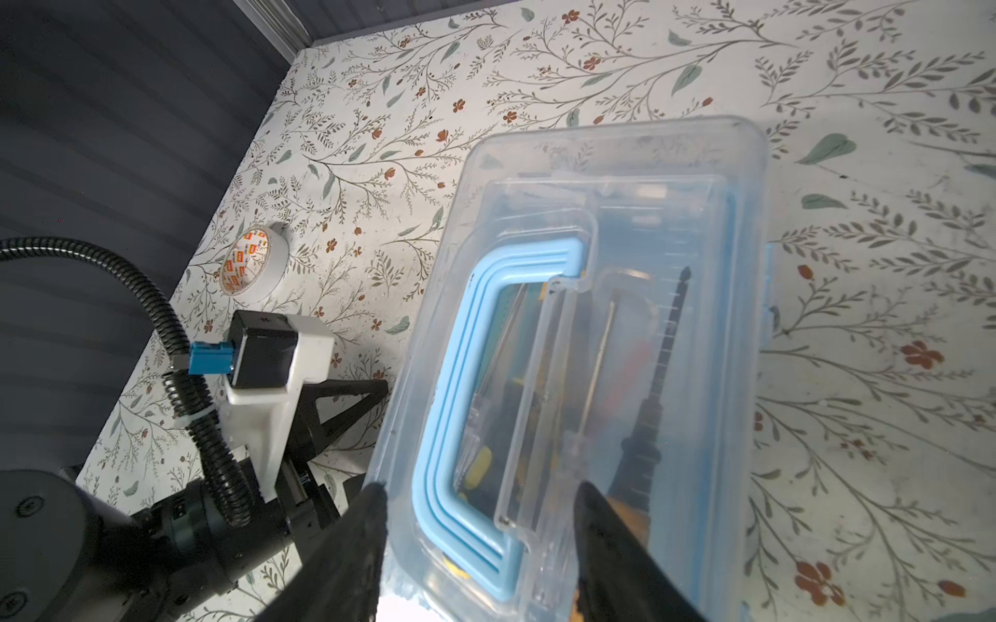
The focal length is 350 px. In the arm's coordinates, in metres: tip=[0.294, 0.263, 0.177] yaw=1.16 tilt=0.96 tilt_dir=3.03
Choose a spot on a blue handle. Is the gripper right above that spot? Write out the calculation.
Blue handle: at (482, 549)
Spot straight below the gripper: (574, 484)
Gap right in the image: about -0.016 m
Gap up in the image: about -0.017 m
Image right, in the arm's axes = (cos(yaw), sin(yaw)) = (cos(1.16), sin(1.16)) = (0.399, 0.917)
Image up, in the arm's axes = (-sin(yaw), cos(yaw)) = (-0.917, 0.399)
Move = gap right * image right + gap up * image up = -0.016 * (0.399, 0.917) + (-0.017) * (-0.917, 0.399) = (0.009, -0.021) m
Goal = tip + move = (0.294, 0.263) + (0.009, -0.021) = (0.303, 0.242) m
Distance to move = sqrt(0.009^2 + (-0.021)^2) = 0.023 m
Lined up (within 0.02 m)? 0.023 >= 0.02, so no
